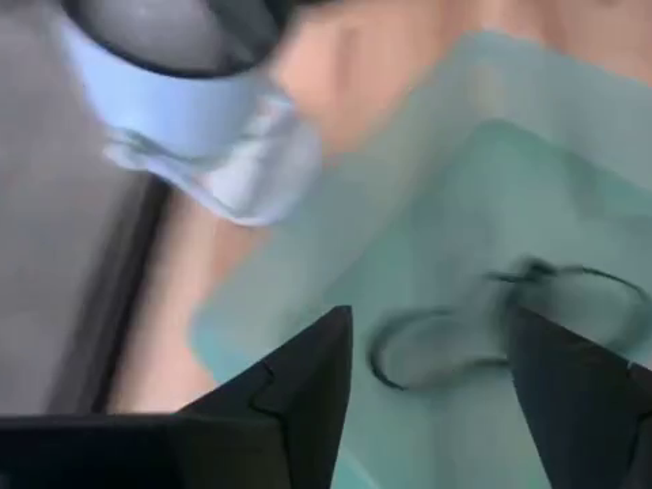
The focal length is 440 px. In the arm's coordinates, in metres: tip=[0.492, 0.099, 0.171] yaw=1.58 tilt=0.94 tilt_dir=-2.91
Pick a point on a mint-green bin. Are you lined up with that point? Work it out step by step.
Mint-green bin: at (537, 158)
Where the gripper would land if it went straight down: (491, 429)
Offset right in the picture: about 0.051 m
Offset up in the picture: about 0.164 m
Picture right, in the arm's axes = (cos(yaw), sin(yaw)) = (cos(1.58), sin(1.58)) = (-0.009, 1.000)
Picture up, in the arm's axes = (-sin(yaw), cos(yaw)) = (-1.000, -0.009)
Move = offset right * picture right + offset up * picture up = 0.051 * (-0.009, 1.000) + 0.164 * (-1.000, -0.009) = (-0.164, 0.050) m
New position = tip + move = (0.492, 0.099) + (-0.164, 0.050) = (0.328, 0.149) m
Length of the move = sqrt((-0.164)^2 + 0.050^2) = 0.171 m
Lined up (within 0.02 m)? 0.171 >= 0.02, so no
